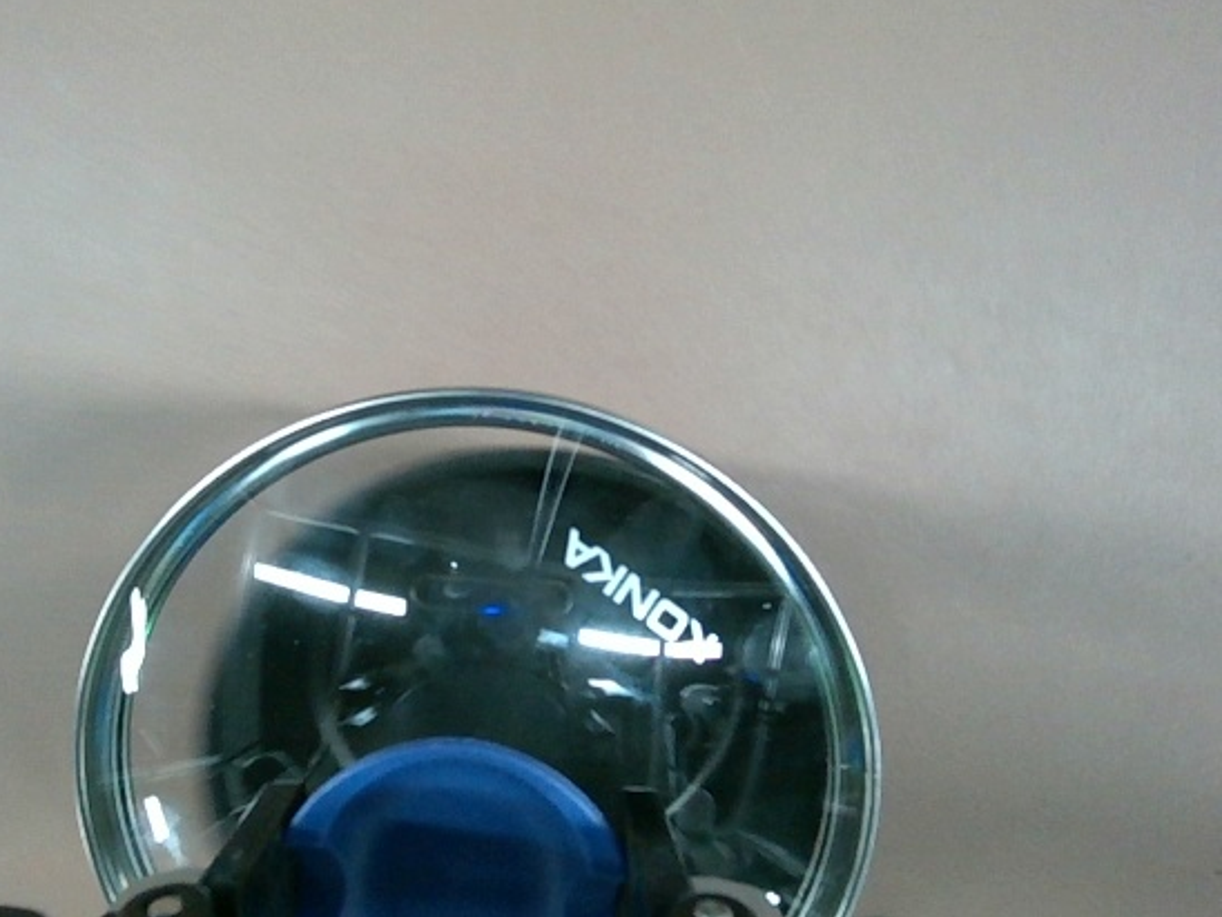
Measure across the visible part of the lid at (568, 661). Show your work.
Physical span: about 18.4 cm
Edges: (95, 630), (865, 682)
Span in pixels = sqrt((865 - 95)^2 + (682 - 630)^2) = 772 px
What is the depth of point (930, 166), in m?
0.27
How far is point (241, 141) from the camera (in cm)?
27.9
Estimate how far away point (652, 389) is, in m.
0.29
